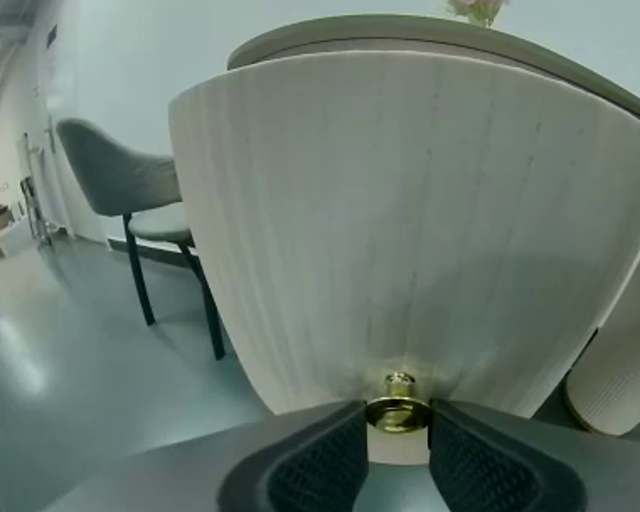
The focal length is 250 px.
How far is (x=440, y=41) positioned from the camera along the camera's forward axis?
0.13 meters

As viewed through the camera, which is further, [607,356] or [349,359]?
[607,356]

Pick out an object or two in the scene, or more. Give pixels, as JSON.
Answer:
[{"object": "grey chair", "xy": [113, 179]}]

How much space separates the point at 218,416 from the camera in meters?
0.73

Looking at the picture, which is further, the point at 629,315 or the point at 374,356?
the point at 629,315

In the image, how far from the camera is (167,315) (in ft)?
3.86

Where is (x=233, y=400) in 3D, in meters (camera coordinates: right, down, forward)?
(-0.303, 0.455, 0.777)

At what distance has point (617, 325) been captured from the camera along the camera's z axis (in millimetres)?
369

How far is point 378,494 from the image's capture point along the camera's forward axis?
1.580ft

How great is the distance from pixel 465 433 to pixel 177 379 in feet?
3.45

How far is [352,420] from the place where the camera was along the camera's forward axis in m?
0.08

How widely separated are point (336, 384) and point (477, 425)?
0.211ft

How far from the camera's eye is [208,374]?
871 mm

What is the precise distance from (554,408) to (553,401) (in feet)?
0.09

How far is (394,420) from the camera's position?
8.8 cm

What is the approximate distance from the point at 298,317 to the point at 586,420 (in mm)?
925

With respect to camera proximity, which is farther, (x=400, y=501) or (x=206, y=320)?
(x=206, y=320)

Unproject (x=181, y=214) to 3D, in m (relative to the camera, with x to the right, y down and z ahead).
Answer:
(-0.439, -0.130, 0.803)
